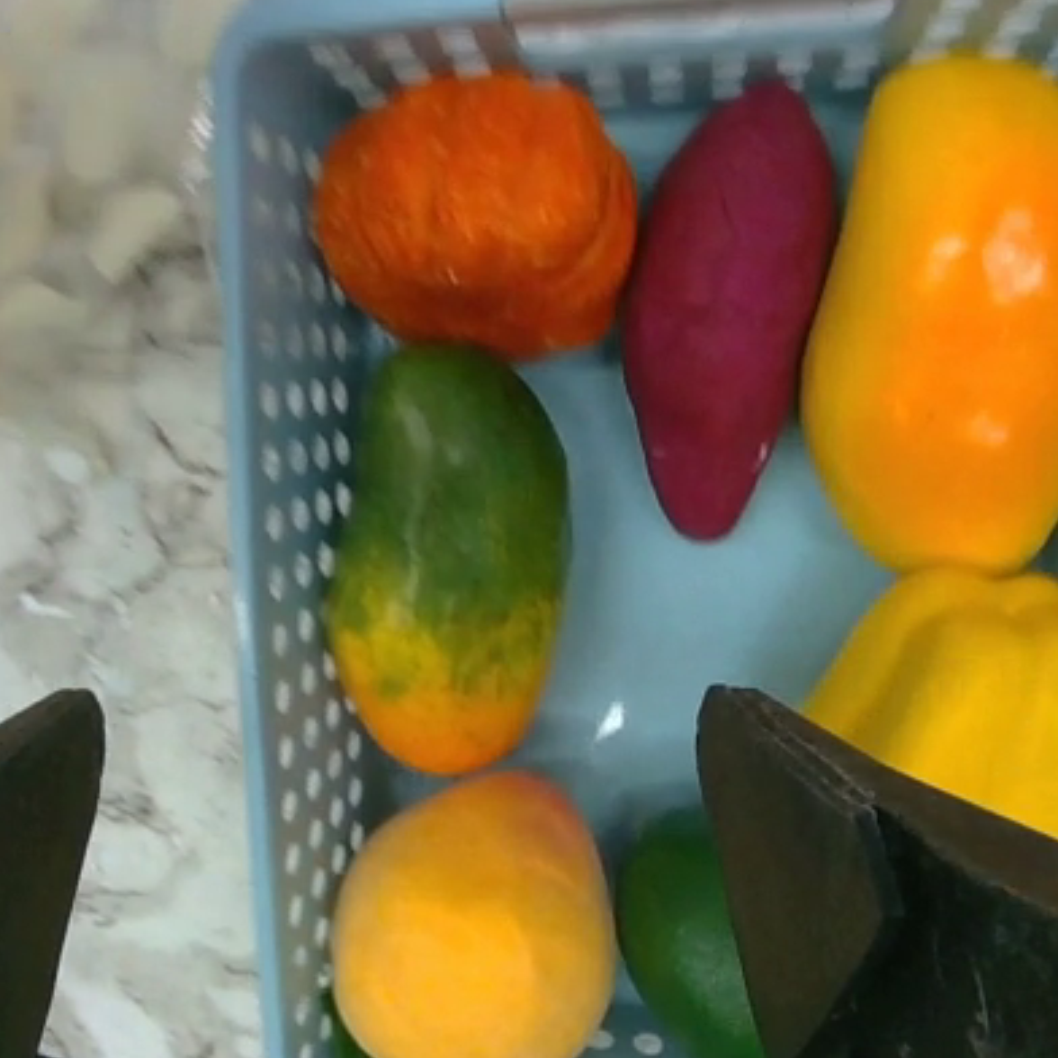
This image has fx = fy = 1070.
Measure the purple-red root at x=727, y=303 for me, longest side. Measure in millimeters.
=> roughly 108 millimeters
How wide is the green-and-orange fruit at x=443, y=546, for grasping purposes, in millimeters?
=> roughly 60 millimeters
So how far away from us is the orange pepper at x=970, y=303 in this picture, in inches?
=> roughly 9 inches
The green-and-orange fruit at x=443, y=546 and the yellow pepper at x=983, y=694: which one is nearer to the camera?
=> the yellow pepper
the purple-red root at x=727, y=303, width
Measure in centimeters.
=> roughly 5 centimeters
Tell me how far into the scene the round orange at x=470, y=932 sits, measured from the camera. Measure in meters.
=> roughly 0.27 meters
